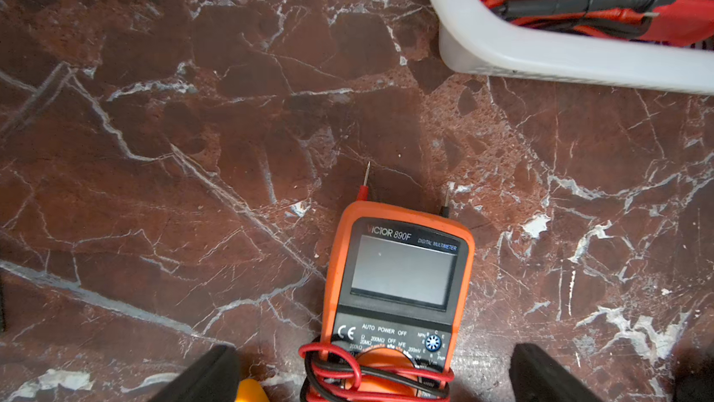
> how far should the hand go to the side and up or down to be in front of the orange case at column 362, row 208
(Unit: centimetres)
Left: 1 cm / up: 1 cm
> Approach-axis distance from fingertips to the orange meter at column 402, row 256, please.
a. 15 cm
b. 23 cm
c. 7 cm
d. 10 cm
c
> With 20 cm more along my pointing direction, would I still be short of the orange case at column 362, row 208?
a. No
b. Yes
a
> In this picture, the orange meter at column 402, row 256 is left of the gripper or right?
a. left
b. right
b
